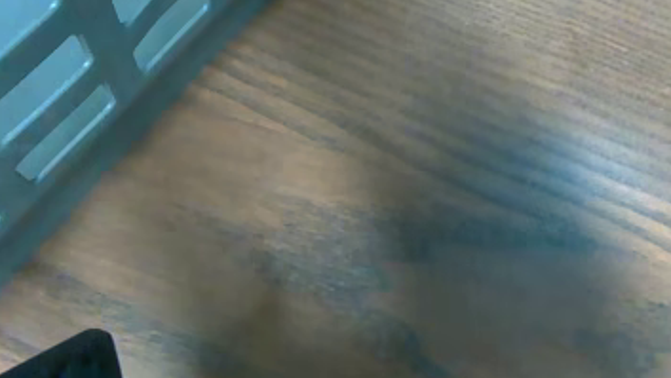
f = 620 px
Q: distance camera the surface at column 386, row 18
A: 21.1 centimetres
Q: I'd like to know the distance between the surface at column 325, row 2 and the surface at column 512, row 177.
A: 8.7 centimetres
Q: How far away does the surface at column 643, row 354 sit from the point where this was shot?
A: 17.6 centimetres
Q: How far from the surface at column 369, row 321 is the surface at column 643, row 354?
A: 8.2 centimetres
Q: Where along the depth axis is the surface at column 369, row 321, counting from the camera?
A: 17.8 centimetres
